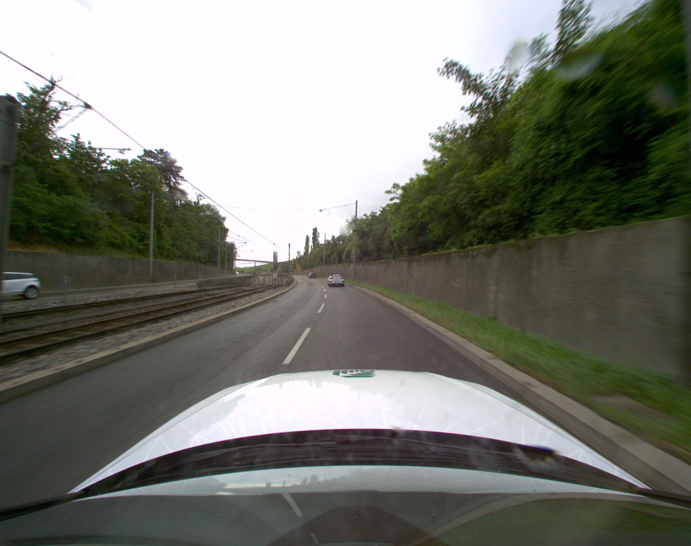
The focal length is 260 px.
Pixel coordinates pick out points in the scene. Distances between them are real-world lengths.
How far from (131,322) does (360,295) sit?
12064 millimetres

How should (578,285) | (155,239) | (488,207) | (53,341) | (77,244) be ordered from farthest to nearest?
(155,239), (77,244), (488,207), (53,341), (578,285)

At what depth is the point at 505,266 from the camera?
20.3 ft

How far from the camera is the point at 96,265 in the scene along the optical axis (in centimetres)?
2454

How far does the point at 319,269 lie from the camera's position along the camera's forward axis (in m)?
77.6

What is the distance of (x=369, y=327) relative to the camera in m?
7.30

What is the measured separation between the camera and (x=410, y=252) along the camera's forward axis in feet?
68.0

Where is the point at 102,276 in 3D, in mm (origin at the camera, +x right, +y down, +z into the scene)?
(-24121, 484, 25193)

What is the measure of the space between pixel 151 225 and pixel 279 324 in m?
42.4

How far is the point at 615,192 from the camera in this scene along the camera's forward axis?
5145 mm

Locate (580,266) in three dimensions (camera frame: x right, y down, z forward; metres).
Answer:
(3.68, -0.08, 4.14)

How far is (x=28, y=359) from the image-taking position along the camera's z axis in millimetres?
5043

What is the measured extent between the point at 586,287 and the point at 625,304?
0.59m

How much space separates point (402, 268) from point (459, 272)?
7.72 metres

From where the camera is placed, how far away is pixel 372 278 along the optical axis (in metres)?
26.0

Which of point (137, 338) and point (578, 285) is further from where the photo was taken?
point (137, 338)

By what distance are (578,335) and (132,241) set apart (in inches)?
1668

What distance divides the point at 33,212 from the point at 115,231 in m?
10.5

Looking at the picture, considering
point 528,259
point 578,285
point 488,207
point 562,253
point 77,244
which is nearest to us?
point 578,285

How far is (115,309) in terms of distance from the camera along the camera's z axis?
35.7 ft

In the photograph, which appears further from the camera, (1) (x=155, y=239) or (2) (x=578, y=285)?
(1) (x=155, y=239)

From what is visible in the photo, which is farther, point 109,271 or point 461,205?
point 109,271

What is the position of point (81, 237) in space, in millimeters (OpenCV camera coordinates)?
(-26827, -3310, 25784)
